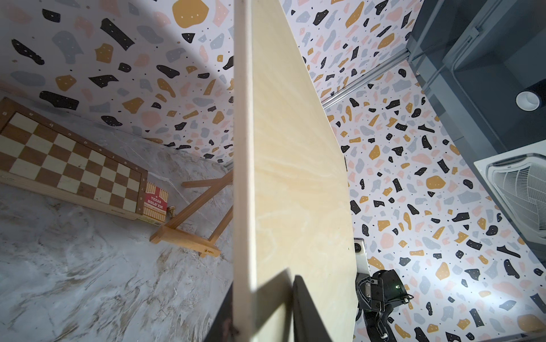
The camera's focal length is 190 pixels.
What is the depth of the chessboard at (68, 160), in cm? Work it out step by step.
True span ≈ 12.0 cm
Edge pixels: (51, 196), (81, 136)
Apparent span = √((81 - 51)² + (196 - 136)²) = 67 px
Depth = focal length · true span / apparent span = 190 · 12.0 / 67 = 34.0 cm
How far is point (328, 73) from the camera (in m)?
0.721
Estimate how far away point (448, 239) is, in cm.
73.1
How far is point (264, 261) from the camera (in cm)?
7.1
